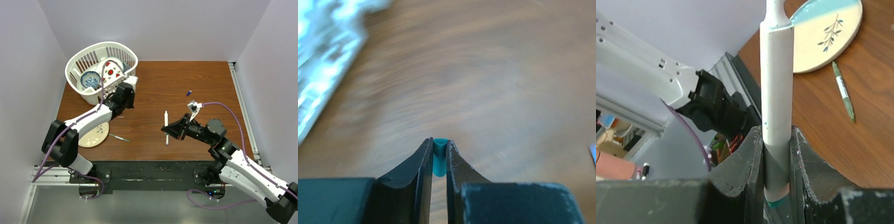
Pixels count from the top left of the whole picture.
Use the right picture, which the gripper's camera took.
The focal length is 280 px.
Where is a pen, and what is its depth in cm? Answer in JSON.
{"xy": [776, 88], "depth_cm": 10.9}
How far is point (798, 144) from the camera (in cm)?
11.6
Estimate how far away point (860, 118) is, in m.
0.411
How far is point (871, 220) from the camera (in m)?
0.032
